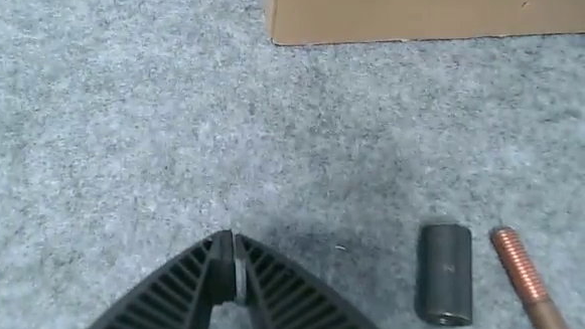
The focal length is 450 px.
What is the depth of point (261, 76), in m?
0.213
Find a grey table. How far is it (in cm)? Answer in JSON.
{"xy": [93, 106], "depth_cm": 20.0}
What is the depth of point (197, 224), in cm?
17.9
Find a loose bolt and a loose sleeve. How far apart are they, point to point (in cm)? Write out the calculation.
Loose bolt: at (541, 302), depth ≈ 16.4 cm
Loose sleeve: at (442, 273), depth ≈ 16.1 cm
Offset in the image plane ≈ 3.8 cm
Depth offset = 16.4 - 16.1 = 0.3 cm
Distance = √(offset in the image plane² + depth offset²) = √(3.8² + 0.3²) = 3.8 cm
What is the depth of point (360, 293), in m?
0.171
